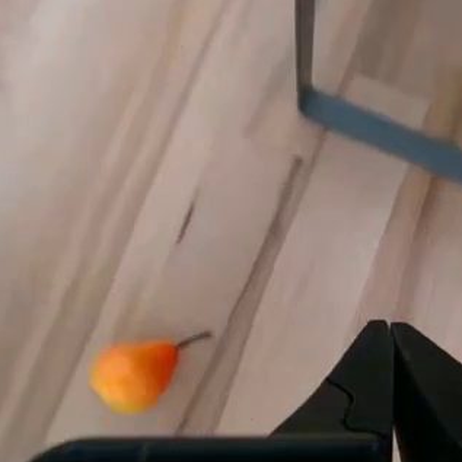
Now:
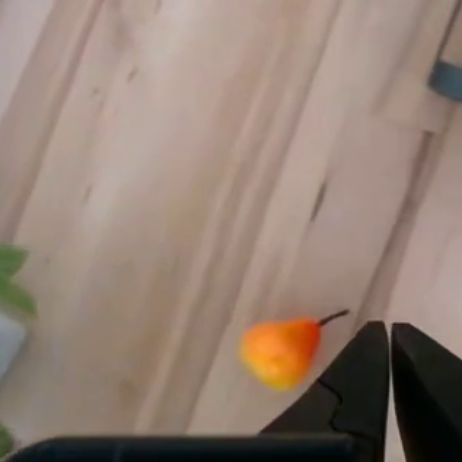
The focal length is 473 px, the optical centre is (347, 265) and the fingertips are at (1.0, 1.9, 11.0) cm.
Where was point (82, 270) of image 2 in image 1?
out of view
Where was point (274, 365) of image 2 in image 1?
[131, 388]
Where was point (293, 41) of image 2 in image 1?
[169, 58]
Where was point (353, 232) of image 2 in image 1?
[219, 254]
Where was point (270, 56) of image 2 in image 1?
[144, 71]
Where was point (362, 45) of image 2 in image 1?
[237, 67]
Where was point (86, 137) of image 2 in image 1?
out of view
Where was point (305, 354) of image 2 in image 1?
[163, 378]
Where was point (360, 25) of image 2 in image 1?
[237, 44]
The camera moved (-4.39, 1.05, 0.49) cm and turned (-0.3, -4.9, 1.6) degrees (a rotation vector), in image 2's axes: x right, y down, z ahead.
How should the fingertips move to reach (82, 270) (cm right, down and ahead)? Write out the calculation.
Match in image 1: out of view, so can't triangulate
Depth: about 22.0 cm
Right of the camera: about -12.5 cm
Down from the camera: about 0.2 cm
Offset = (right, down, depth) - fingertips = (-12.5, 0.2, 22.0) - (1.0, 1.9, 11.0) = (-13.5, -1.7, 11.0) cm
Between the fingers? no
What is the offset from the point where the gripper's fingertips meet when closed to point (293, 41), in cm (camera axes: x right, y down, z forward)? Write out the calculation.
Match in image 1: (169, 58)
Lens distortion: small
Corrected for the turn = (169, 58) rotated by (0.3, 4.9, -1.6) degrees = (208, 65)
Shift in x = 208 - 293 = -85 px
Pixels from centre = 208 - 347 = -139 px
Depth = (focal length * move right - pixels from centre * move ahead) / shift = (473 * (-4.39) - (-139) * 0.49) / (-85) = (-2076.47 - (-68.11)) / (-85) = -2008.36 / (-85) = 23.6 cm
Right of the camera = (x - centre x) * depth / focal length = (293 - 347) * 23.6 / 473 = -2.7 cm
Down from the camera = (y - centre y) * depth / focal length = (41 - 265) * 23.6 / 473 = -11.2 cm
Offset = (right, down, depth) - fingertips = (-2.7, -11.2, 23.6) - (1.0, 1.9, 11.0) = (-3.7, -13.1, 12.6) cm
Between the fingers? no
